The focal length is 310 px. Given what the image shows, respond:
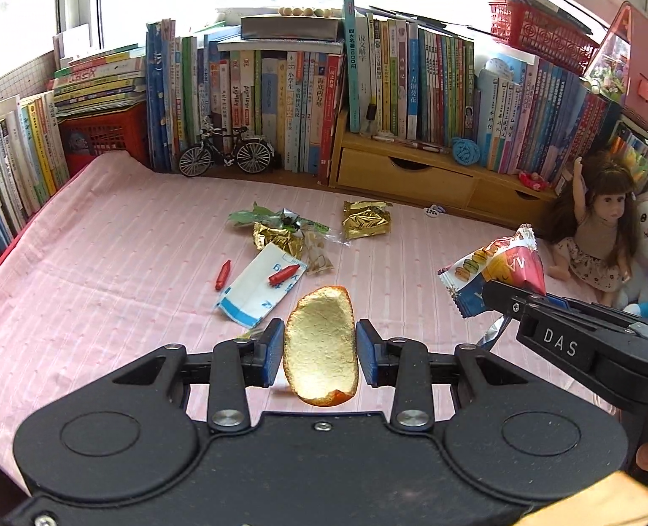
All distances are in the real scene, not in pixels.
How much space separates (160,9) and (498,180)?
893 millimetres

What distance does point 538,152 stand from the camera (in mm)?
459

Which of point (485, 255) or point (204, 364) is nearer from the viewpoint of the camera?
point (204, 364)

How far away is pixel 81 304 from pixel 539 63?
0.760 metres

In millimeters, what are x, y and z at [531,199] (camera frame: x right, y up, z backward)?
(390, 116, -491)

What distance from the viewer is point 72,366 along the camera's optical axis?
259mm

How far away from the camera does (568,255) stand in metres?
0.441

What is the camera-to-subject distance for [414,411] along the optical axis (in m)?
0.063

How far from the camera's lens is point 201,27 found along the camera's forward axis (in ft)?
1.445

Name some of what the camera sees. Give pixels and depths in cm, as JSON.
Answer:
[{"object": "orange peel", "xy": [322, 347], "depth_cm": 13.9}, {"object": "pink bedsheet", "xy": [114, 255], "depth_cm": 37.6}]

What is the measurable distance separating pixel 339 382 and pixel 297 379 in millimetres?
18

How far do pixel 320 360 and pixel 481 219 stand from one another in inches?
20.11

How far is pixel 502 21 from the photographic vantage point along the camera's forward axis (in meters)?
0.363

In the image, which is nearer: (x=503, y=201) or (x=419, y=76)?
(x=419, y=76)

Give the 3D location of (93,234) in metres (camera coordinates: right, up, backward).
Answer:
(-0.360, 0.040, -0.396)

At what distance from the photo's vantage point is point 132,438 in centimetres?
4.7

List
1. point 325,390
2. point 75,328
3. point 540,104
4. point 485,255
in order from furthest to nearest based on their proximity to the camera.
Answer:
point 540,104, point 75,328, point 485,255, point 325,390

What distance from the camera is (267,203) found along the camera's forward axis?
0.489m
